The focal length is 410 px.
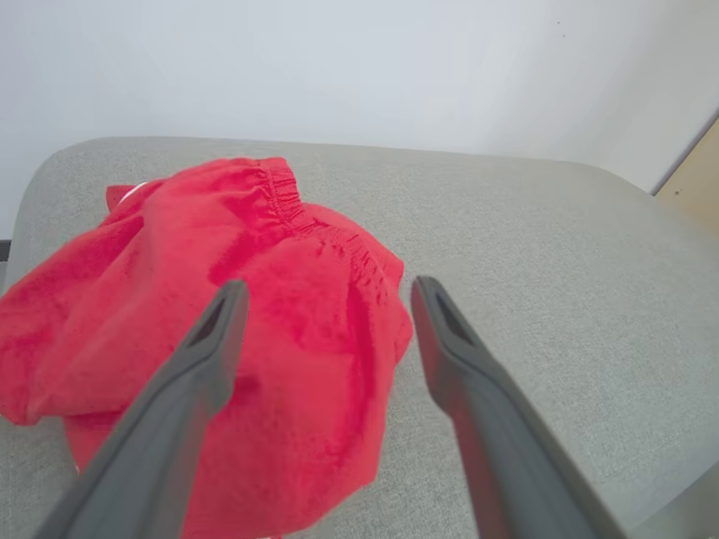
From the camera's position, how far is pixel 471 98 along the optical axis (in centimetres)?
86.3

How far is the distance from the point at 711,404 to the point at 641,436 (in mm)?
116

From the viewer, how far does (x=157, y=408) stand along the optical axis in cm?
6.9

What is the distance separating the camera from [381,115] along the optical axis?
2.657 feet

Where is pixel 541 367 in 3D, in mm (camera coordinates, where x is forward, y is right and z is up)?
(342, 145, -79)

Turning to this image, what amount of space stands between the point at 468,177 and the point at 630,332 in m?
0.295

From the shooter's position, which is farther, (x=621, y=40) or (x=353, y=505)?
(x=621, y=40)

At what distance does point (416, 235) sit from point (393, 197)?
7.7cm

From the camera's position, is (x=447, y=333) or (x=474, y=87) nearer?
(x=447, y=333)

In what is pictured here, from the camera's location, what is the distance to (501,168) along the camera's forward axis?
0.688m

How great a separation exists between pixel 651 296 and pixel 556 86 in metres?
0.595

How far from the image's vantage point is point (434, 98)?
82.9 centimetres

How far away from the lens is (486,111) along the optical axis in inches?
35.29

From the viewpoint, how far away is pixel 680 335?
0.446 m

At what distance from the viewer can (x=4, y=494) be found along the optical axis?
16.1 cm

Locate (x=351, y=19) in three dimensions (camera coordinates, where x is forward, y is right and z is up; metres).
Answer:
(0.681, -0.016, 0.390)

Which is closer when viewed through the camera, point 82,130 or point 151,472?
point 151,472

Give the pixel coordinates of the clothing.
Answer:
(150, 336)
